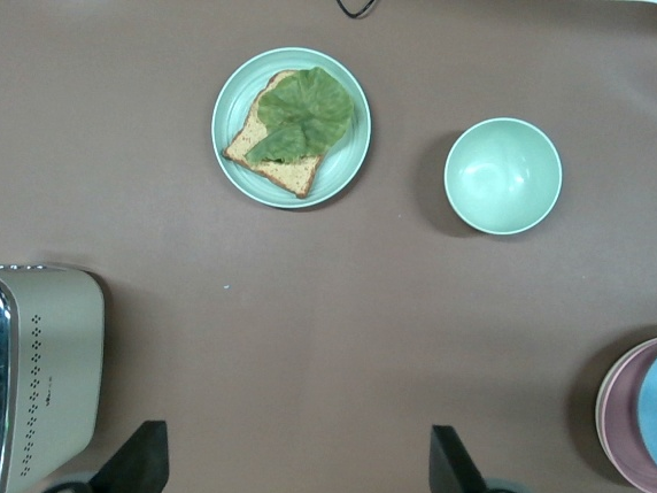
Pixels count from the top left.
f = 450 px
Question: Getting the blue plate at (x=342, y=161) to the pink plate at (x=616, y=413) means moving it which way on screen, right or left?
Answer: Right

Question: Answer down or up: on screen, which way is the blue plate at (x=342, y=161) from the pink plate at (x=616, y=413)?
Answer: Up

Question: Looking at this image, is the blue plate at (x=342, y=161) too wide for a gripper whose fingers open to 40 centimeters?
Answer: No

